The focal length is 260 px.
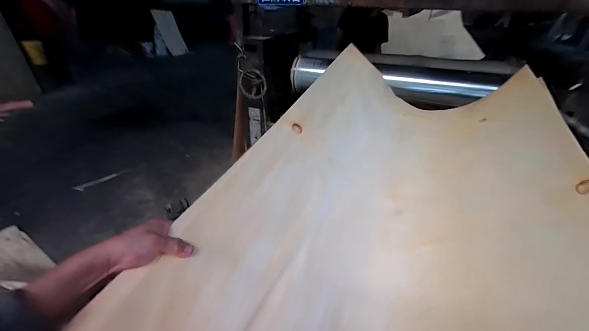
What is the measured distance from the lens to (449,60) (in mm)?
1402

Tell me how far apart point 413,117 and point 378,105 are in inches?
6.12

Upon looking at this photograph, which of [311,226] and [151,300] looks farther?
[311,226]

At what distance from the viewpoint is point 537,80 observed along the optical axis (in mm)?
835

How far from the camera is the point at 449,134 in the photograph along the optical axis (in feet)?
3.078

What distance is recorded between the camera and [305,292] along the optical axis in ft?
1.576

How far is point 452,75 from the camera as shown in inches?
52.21

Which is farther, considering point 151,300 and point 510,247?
point 510,247

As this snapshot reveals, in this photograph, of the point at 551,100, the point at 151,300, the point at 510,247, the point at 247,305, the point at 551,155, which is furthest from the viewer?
the point at 551,100

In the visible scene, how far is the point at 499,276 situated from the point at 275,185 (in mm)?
463

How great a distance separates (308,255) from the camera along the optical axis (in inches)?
20.62

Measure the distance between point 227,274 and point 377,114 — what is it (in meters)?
0.806

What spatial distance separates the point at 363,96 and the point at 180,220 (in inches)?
31.61

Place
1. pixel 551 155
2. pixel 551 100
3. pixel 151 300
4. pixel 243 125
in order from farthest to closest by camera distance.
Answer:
pixel 243 125, pixel 551 100, pixel 551 155, pixel 151 300

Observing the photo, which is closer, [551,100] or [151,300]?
[151,300]

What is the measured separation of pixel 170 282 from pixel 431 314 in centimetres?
45.9

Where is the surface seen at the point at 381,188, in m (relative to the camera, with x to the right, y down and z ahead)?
(0.250, 0.066, 0.757)

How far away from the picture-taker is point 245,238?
1.494 feet

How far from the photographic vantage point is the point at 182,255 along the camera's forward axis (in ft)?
1.264

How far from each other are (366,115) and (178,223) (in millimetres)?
750

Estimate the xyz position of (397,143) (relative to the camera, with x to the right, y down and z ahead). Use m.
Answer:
(0.358, -0.078, 0.917)

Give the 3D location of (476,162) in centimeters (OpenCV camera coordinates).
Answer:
(52.7, -1.0, 76.7)

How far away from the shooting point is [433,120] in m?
1.033
